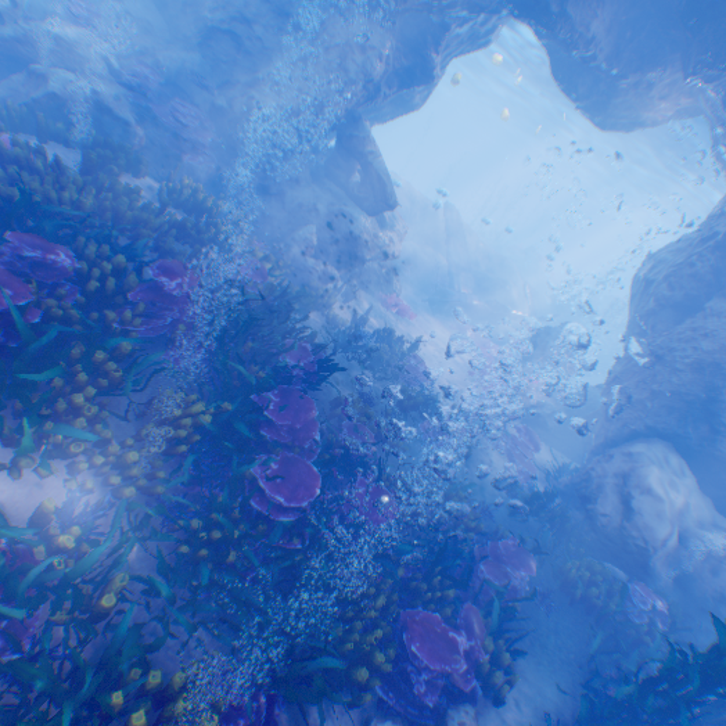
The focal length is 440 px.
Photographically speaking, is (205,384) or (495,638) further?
(495,638)

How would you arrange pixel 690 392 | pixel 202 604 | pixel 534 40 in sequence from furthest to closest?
pixel 534 40
pixel 690 392
pixel 202 604

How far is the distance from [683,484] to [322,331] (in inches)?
415

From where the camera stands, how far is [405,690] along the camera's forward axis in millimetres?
6506

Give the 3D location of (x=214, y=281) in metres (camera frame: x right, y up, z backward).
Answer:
(-3.02, 1.63, -9.26)

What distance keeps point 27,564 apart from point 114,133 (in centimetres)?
1122

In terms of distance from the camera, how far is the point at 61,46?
12677 mm

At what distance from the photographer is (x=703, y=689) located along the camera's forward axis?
20.4ft

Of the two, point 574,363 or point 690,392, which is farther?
point 574,363

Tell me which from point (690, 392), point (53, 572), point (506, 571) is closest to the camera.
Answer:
point (53, 572)

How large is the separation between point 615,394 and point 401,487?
860 centimetres

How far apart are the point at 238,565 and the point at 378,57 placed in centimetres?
1391

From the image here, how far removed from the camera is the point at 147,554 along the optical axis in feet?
19.3

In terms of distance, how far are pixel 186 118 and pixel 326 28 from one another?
4.72m

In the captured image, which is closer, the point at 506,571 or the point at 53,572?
the point at 53,572

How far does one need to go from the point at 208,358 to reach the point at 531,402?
477 inches

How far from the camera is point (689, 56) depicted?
34.7 feet

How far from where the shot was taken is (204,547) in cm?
596

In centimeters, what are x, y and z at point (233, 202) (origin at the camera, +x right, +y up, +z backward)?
(-412, 509, -1461)

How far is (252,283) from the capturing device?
9742 millimetres

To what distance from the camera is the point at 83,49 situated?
13.0m

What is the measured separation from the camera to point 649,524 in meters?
9.76

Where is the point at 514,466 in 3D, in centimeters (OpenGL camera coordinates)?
(471, -322, -1341)
